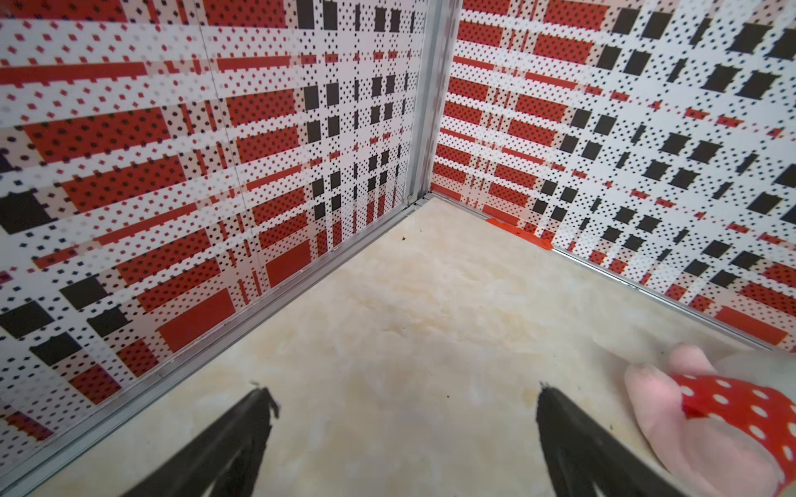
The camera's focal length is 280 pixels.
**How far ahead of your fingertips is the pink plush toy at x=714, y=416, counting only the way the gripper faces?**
approx. 6.6 centimeters

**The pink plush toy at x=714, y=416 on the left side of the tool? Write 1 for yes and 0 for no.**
0

